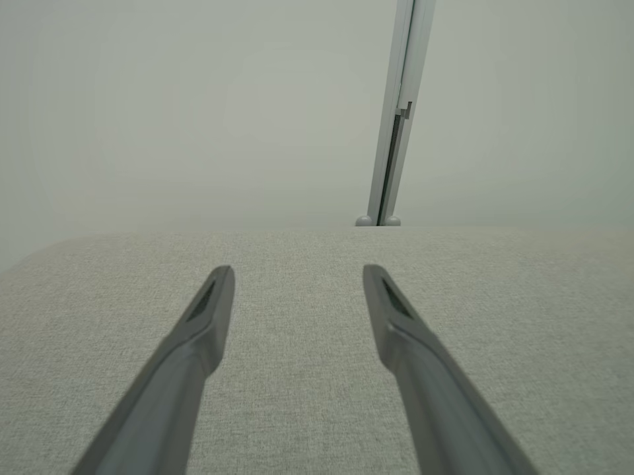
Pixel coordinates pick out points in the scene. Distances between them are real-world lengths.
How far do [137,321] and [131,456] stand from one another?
260 mm

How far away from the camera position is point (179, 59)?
632 millimetres

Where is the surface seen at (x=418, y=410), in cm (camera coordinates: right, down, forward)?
(2.1, 3.5, 6.5)

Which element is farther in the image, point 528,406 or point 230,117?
point 230,117

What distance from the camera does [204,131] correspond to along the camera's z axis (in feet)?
2.294

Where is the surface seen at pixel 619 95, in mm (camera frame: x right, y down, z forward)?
(694, -327, 740)

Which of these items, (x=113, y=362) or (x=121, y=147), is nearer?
(x=113, y=362)

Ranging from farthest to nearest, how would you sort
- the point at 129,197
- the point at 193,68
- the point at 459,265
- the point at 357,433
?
the point at 129,197 > the point at 193,68 > the point at 459,265 > the point at 357,433

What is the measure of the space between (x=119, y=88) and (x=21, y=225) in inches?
17.40

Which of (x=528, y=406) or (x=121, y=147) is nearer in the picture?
(x=528, y=406)

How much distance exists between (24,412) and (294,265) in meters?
0.254

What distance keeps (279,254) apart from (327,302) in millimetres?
108

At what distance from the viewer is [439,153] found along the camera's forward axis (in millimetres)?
771

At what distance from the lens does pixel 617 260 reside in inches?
16.26

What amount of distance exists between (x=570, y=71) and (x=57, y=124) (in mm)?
1104

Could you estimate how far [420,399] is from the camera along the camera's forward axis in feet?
0.212

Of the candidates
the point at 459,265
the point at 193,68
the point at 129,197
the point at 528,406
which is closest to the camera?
the point at 528,406

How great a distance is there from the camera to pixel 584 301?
12.61 inches

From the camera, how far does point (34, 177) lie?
0.705m

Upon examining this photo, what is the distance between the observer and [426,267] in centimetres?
36.7

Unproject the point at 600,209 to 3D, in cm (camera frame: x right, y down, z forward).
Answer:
(77.8, -7.7, 88.7)

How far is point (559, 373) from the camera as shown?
0.242 metres

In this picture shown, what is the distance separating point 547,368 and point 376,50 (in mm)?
635
